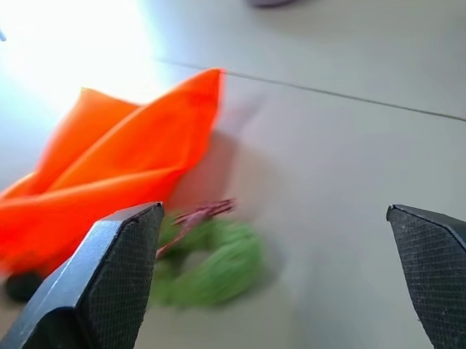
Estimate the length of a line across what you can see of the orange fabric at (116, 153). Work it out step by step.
Physical size ≈ 15.3 cm
Edges: (10, 271), (178, 86)
Size in pixels = √((178 − 10)² + (271 − 86)²) = 250 px
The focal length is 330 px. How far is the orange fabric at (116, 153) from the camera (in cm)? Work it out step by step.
Depth = focal length × physical size / size in pixels = 330 × 15.3 / 250 = 20.2 cm
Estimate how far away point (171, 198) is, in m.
0.234
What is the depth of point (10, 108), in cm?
39.9
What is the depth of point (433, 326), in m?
0.078
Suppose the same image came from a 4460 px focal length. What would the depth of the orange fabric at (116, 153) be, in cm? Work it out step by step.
Depth = focal length × physical size / size in pixels = 4460 × 15.3 / 250 = 273.0 cm
